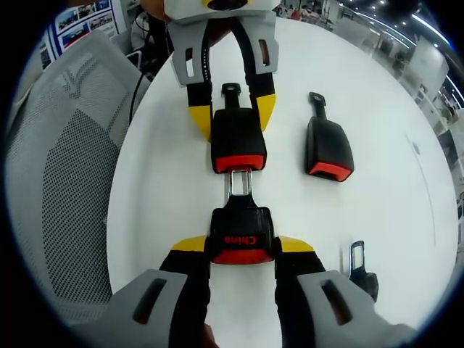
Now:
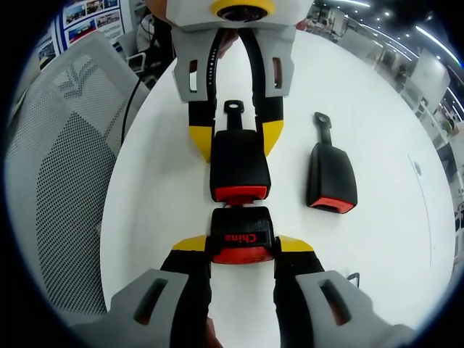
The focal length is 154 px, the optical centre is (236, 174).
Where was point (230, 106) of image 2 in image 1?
[227, 88]
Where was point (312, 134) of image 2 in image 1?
[307, 111]
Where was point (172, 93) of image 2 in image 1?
[171, 82]
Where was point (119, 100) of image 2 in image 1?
[120, 92]
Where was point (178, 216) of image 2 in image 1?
[182, 190]
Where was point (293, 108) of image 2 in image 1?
[287, 90]
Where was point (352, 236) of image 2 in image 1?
[353, 207]
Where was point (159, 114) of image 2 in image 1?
[160, 102]
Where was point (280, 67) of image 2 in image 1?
[267, 47]
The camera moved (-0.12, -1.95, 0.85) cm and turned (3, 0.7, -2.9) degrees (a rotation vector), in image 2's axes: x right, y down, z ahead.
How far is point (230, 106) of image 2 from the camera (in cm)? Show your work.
Same point in image 1: (227, 88)
Lens distortion: too large to triangulate
Depth ≈ 20.3 cm
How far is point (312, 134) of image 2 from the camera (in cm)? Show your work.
Same point in image 1: (307, 111)
Lens distortion: too large to triangulate
Depth ≈ 19.6 cm
